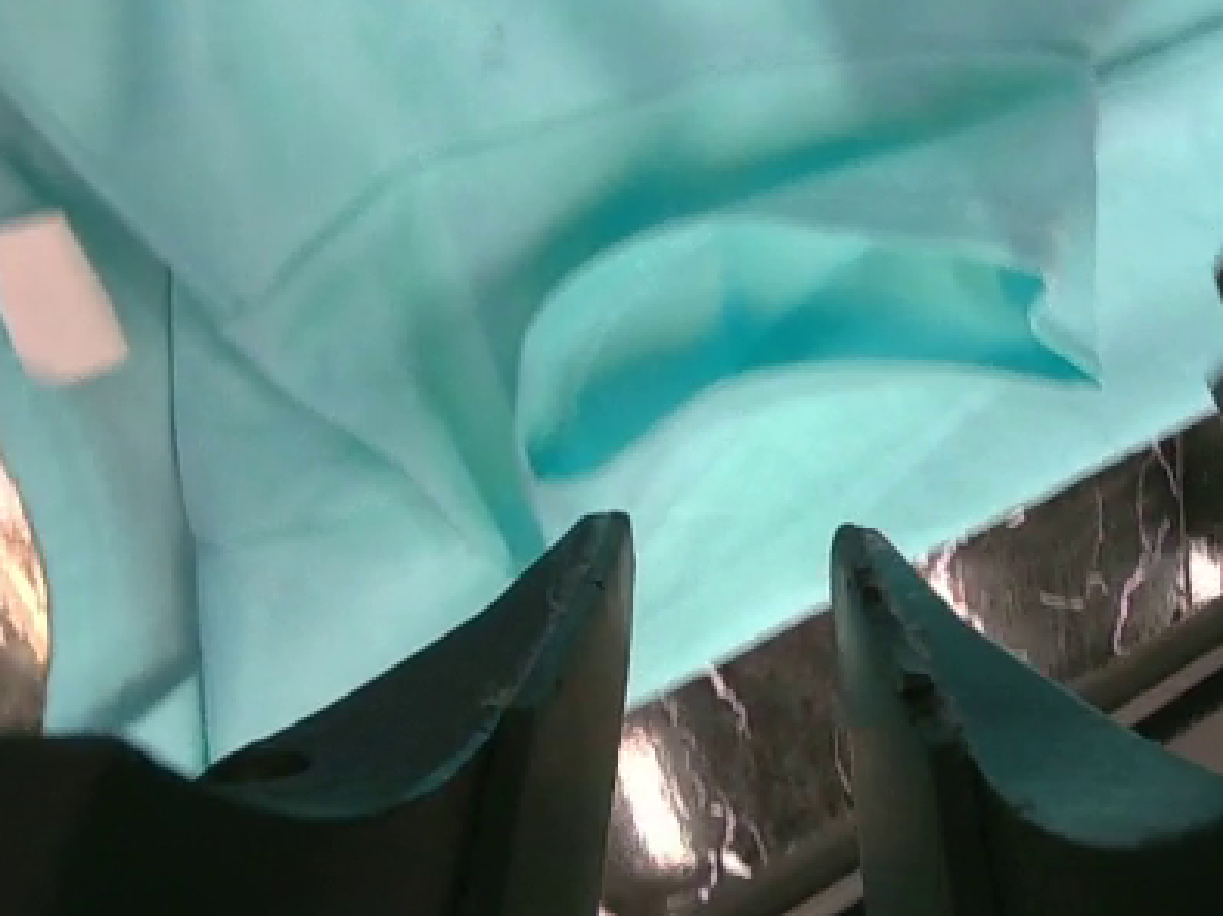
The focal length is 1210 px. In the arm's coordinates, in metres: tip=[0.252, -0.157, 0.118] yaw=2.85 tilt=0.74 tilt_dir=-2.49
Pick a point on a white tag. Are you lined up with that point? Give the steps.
White tag: at (54, 308)
Where the gripper would land, going straight down: (506, 372)
Offset right in the picture ~ -0.071 m
Offset up in the picture ~ 0.018 m
Picture right, in the arm's axes = (cos(yaw), sin(yaw)) = (cos(2.85), sin(2.85)) = (-0.958, 0.287)
Picture up, in the arm's axes = (-sin(yaw), cos(yaw)) = (-0.287, -0.958)
Move = offset right * picture right + offset up * picture up = -0.071 * (-0.958, 0.287) + 0.018 * (-0.287, -0.958) = (0.063, -0.038) m
Goal = tip + move = (0.252, -0.157) + (0.063, -0.038) = (0.315, -0.195) m
Distance to move = sqrt(0.063**2 + (-0.038)**2) = 0.074 m
Lined up (within 0.02 m)? 0.074 >= 0.02, so no
